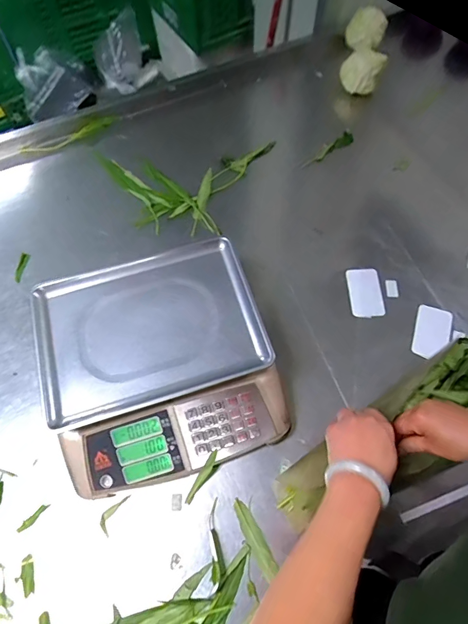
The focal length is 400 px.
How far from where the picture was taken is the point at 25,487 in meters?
0.62

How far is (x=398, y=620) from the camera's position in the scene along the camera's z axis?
0.932 ft

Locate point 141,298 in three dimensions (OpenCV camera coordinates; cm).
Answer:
(-15.2, -2.2, 65.1)

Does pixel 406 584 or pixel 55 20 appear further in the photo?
pixel 55 20

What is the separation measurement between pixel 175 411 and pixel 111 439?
0.10 m

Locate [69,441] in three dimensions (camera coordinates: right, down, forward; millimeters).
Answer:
(-241, 189, 582)

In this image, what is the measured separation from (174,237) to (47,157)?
0.34 meters

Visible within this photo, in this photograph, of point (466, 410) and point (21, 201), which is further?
point (21, 201)

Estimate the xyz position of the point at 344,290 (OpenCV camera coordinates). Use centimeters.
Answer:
(21.6, -4.3, 77.7)

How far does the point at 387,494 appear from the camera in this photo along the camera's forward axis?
433 millimetres

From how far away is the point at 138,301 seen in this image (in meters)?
0.65

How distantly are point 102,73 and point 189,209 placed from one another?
1041 mm

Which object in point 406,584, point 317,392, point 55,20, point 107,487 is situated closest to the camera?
point 406,584

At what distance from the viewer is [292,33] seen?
3.521ft

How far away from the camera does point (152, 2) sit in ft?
4.47

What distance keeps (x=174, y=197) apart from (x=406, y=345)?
55.0 cm

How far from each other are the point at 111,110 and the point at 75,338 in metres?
0.58

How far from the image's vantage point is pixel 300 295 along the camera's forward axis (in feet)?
2.52

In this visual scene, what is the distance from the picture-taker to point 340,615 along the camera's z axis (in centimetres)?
32.5

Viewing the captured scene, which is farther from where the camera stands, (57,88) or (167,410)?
(57,88)

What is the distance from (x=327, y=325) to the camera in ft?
2.42

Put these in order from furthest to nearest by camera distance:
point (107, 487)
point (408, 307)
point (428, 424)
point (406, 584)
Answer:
point (408, 307), point (107, 487), point (428, 424), point (406, 584)

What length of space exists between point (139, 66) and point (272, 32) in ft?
2.12
